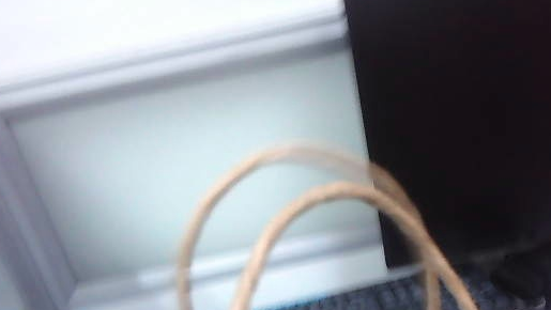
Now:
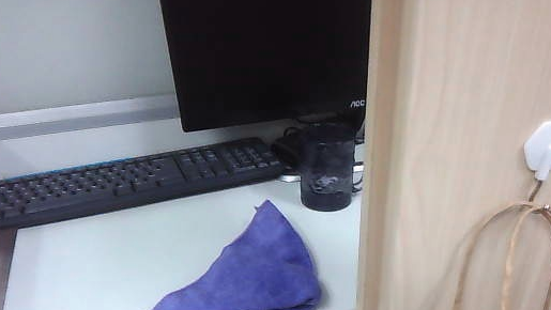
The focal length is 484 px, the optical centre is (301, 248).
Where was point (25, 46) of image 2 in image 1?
[226, 192]
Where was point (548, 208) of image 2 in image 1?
out of view
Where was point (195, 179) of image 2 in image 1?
out of view
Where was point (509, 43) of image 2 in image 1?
out of view
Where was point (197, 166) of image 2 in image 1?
[403, 306]
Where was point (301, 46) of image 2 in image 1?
[535, 161]
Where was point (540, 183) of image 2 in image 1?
out of view
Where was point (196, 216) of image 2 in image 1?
out of view
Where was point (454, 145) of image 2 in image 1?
out of view
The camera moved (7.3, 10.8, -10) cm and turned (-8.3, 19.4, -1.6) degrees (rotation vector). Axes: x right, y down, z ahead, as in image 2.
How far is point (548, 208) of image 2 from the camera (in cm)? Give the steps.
In image 1: out of view, so can't triangulate
Estimated depth ~ 30.4 cm
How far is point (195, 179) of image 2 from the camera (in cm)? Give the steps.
In image 1: out of view, so can't triangulate
Estimated depth ~ 70.9 cm
